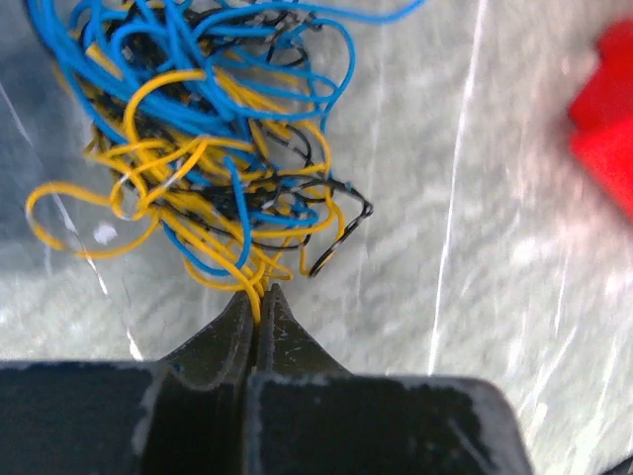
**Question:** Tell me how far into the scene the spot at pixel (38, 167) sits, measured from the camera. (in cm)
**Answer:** 12.8

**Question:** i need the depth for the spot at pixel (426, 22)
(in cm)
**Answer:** 16.5

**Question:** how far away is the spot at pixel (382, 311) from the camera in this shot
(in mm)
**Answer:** 190

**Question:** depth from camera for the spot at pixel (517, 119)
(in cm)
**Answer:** 19.2

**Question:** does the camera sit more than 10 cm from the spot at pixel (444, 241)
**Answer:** yes

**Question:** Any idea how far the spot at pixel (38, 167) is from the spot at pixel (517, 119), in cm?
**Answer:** 18.8

